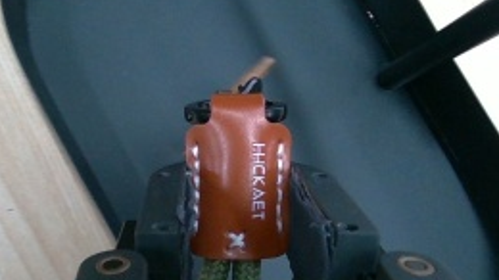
Prompt: I need the dark tray @ (x=142, y=23) at the tan leather charm. Do I move it left or right in the picture?
[A] right
[B] left
Response: A

Prompt: If the robot picked up the tan leather charm and set it down at the dark tray @ (x=142, y=23), would the object move farther from the camera or closer to the camera?
[A] farther
[B] closer
Response: A

Prompt: Regarding the picture, is the tan leather charm down or up from the dark tray @ (x=142, y=23)?
[A] up
[B] down
Response: B

